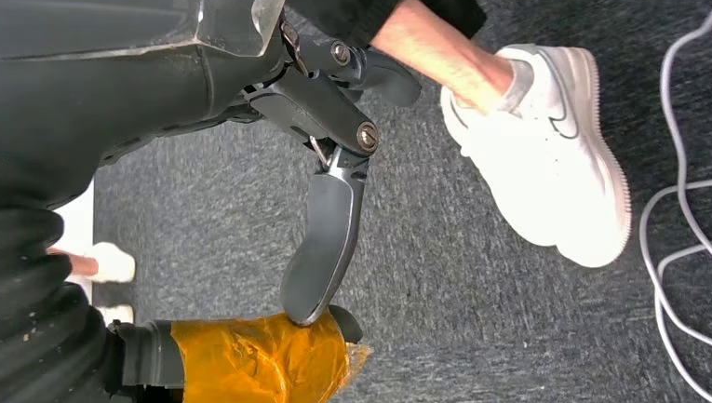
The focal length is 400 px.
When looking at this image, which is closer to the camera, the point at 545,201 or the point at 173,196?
the point at 545,201

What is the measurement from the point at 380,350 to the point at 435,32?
0.524 meters

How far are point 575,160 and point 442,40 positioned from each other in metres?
0.200

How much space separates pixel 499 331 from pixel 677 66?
443mm

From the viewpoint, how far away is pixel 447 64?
0.469 metres

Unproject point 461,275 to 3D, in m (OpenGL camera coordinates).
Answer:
(0.172, -0.121, -0.661)

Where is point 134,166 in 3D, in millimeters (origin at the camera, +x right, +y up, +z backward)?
(-727, 116, -1293)

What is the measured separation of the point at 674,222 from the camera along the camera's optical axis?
1.734 ft

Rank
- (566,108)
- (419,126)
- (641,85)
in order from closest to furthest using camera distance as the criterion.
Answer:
1. (566,108)
2. (641,85)
3. (419,126)

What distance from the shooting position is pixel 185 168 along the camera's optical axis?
114.5 centimetres

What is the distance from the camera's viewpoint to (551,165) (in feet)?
1.483

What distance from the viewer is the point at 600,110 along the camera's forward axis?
593mm

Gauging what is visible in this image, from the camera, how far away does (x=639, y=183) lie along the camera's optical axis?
1.814 feet

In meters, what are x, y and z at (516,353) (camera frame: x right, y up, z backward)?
(0.238, -0.227, -0.599)

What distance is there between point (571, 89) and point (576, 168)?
99mm

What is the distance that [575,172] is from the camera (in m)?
0.445

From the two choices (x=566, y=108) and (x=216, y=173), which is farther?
(x=216, y=173)

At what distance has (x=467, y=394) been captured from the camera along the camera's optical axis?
0.623 meters

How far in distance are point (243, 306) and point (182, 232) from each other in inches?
12.61

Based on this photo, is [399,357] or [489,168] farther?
[399,357]

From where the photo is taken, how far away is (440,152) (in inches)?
28.17

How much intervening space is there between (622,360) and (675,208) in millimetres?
212

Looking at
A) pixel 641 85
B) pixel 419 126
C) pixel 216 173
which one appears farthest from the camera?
pixel 216 173
